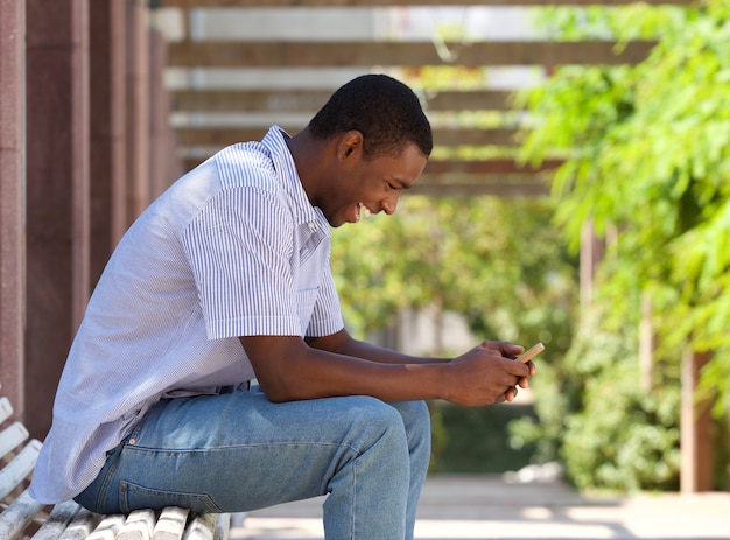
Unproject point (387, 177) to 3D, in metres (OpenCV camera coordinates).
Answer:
(0.05, -0.19, 4.30)

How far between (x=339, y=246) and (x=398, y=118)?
2552 cm

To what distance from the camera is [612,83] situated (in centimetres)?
1448

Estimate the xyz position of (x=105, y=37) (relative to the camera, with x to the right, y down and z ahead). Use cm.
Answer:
(-116, -104, 952)

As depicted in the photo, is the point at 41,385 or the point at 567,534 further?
the point at 567,534

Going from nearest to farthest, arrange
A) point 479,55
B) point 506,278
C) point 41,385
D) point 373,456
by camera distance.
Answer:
point 373,456 < point 41,385 < point 479,55 < point 506,278

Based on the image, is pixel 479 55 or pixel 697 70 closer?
pixel 697 70

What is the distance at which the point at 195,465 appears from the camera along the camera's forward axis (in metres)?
3.99

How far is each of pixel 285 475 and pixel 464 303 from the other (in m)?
26.0

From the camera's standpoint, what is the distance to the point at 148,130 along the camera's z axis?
510 inches

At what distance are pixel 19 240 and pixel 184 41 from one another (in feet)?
26.9

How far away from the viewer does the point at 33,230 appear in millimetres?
7696

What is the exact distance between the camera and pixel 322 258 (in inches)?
182

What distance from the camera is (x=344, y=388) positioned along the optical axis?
4058mm

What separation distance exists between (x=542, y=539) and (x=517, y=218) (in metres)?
19.3

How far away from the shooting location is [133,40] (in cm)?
1100

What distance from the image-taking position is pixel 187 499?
13.5 ft

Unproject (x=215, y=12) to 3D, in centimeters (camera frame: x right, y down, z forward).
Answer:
(-179, -307, 2538)

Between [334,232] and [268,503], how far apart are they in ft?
81.6

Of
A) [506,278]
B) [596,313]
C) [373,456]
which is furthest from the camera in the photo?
[506,278]

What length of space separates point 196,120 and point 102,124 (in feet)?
47.0

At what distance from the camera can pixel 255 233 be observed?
13.2ft

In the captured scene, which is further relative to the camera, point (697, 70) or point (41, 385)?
point (697, 70)
